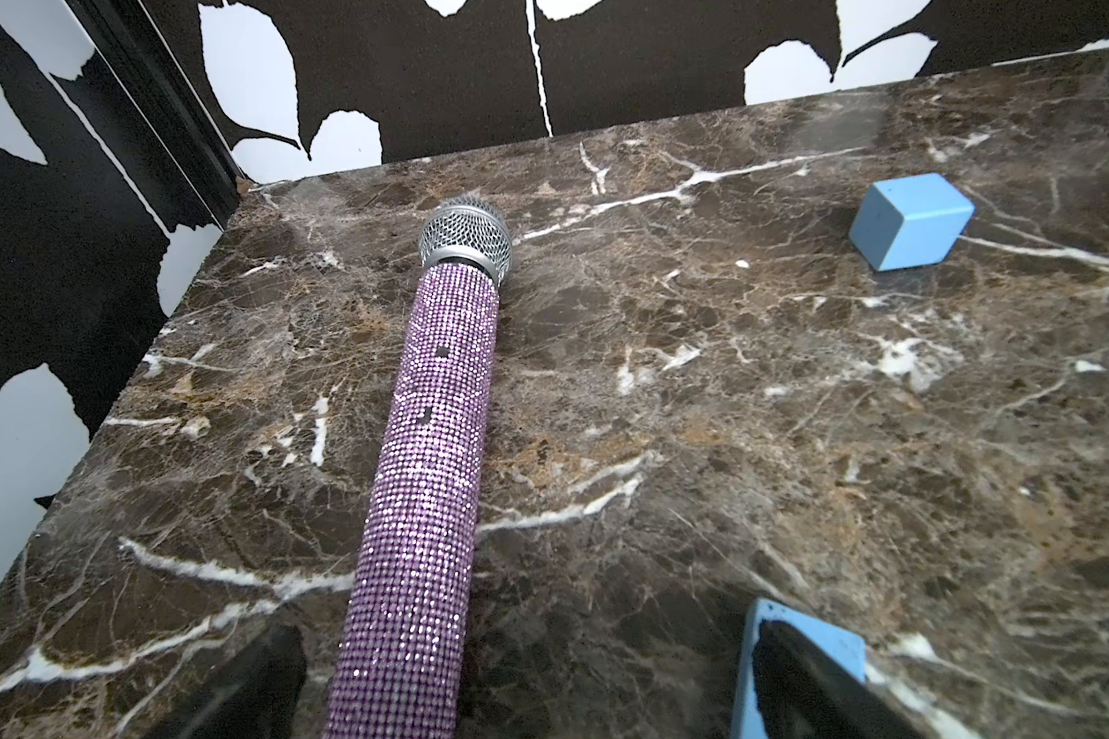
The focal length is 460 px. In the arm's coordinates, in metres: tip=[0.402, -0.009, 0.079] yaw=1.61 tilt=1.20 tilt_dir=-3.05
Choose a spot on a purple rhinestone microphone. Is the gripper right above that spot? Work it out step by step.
Purple rhinestone microphone: pixel (391, 713)
Where the gripper would land: (550, 700)
Gap right in the image ≈ -0.037 m
Gap up in the image ≈ -0.007 m
Image right, in the arm's axes = (cos(yaw), sin(yaw)) = (cos(1.61), sin(1.61)) = (-0.039, 0.999)
Image up, in the arm's axes = (-sin(yaw), cos(yaw)) = (-0.999, -0.039)
Move = gap right · image right + gap up · image up = -0.037 · (-0.039, 0.999) + (-0.007) · (-0.999, -0.039) = (0.008, -0.037) m
Target = tip + move = (0.402, -0.009) + (0.008, -0.037) = (0.410, -0.046) m
Length of the move = √(0.008² + (-0.037)²) = 0.038 m
Lined up (within 0.02 m)? 0.038 ≥ 0.02, so no
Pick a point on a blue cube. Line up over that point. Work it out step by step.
Blue cube: pixel (913, 216)
Where the gripper would land: (550, 700)
Gap right in the image ≈ 0.177 m
Gap up in the image ≈ 0.163 m
Image right, in the arm's axes = (cos(yaw), sin(yaw)) = (cos(1.61), sin(1.61)) = (-0.039, 0.999)
Image up, in the arm's axes = (-sin(yaw), cos(yaw)) = (-0.999, -0.039)
Move = gap right · image right + gap up · image up = 0.177 · (-0.039, 0.999) + 0.163 · (-0.999, -0.039) = (-0.170, 0.170) m
Target = tip + move = (0.402, -0.009) + (-0.170, 0.170) = (0.232, 0.161) m
Length of the move = √((-0.170)² + 0.170²) = 0.240 m
Lined up already (within 0.02 m)? 0.240 ≥ 0.02, so no
